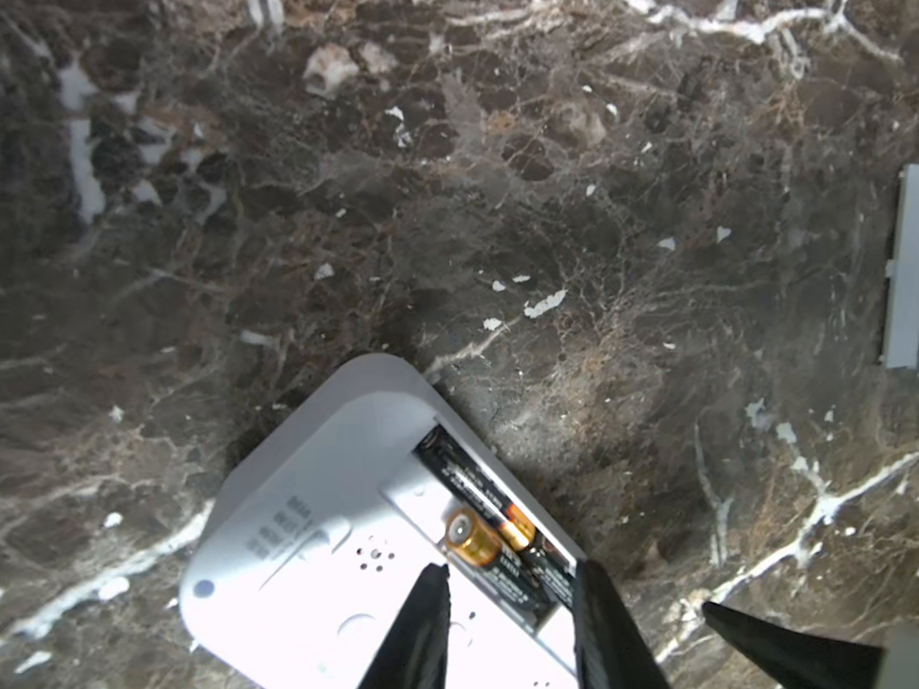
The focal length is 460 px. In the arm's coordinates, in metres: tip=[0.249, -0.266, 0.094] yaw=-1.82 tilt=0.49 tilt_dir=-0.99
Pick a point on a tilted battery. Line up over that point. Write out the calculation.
Tilted battery: at (472, 540)
Spot straight below the gripper: (464, 507)
Error right in the image ≈ 0.002 m
Error up in the image ≈ -0.008 m
Image right, in the arm's axes = (cos(yaw), sin(yaw)) = (cos(-1.82), sin(-1.82)) = (-0.247, -0.969)
Image up, in the arm's axes = (-sin(yaw), cos(yaw)) = (0.969, -0.247)
Move = error right × image right + error up × image up = 0.002 × (-0.247, -0.969) + (-0.008) × (0.969, -0.247) = (-0.008, 0.000) m
New position = tip + move = (0.249, -0.266) + (-0.008, 0.000) = (0.241, -0.266) m
Distance to move = √((-0.008)² + 0.000²) = 0.008 m
Already lined up (within 0.02 m)? 0.008 < 0.02, so yes
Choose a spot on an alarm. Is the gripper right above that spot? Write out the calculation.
Alarm: at (284, 562)
Spot straight below the gripper: (464, 507)
Error right in the image ≈ -0.044 m
Error up in the image ≈ -0.006 m
Image right, in the arm's axes = (cos(yaw), sin(yaw)) = (cos(-1.82), sin(-1.82)) = (-0.247, -0.969)
Image up, in the arm's axes = (-sin(yaw), cos(yaw)) = (0.969, -0.247)
Move = error right × image right + error up × image up = -0.044 × (-0.247, -0.969) + (-0.006) × (0.969, -0.247) = (0.005, 0.044) m
New position = tip + move = (0.249, -0.266) + (0.005, 0.044) = (0.254, -0.222) m
Distance to move = √(0.005² + 0.044²) = 0.044 m
Lined up (within 0.02 m)? 0.044 ≥ 0.02, so no
